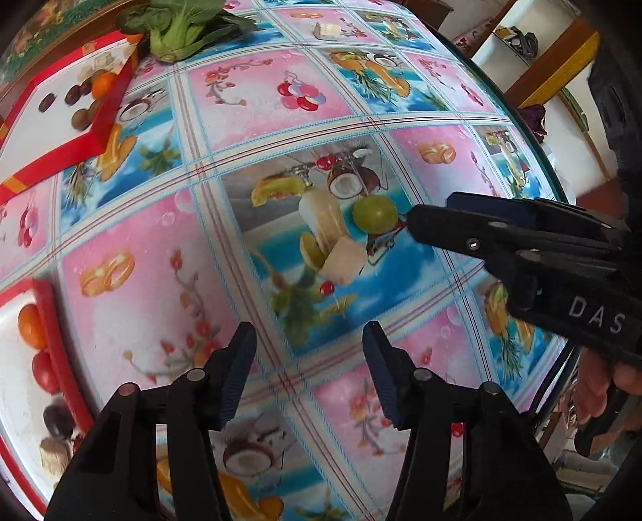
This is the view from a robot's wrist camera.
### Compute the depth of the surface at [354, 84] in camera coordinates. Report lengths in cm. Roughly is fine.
19 centimetres

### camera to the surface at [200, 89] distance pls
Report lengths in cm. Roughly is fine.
17 centimetres

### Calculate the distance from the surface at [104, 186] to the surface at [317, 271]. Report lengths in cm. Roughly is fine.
18 centimetres

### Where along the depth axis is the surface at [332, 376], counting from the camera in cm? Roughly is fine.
14 centimetres

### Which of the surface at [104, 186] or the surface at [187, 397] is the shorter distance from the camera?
The surface at [187, 397]

